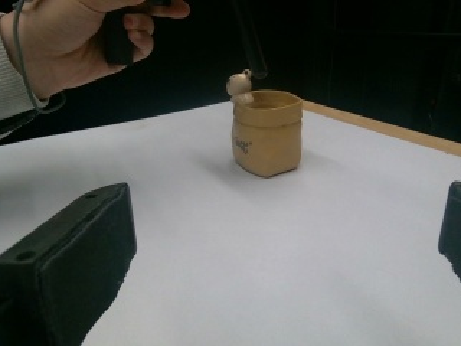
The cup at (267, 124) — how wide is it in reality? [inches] Approximately 2.9 inches.
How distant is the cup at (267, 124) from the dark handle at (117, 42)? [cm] Looks like 15.8 centimetres.
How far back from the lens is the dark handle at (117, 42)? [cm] 28.6 centimetres or so.
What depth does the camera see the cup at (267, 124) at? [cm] It's roughly 31.4 centimetres from the lens.
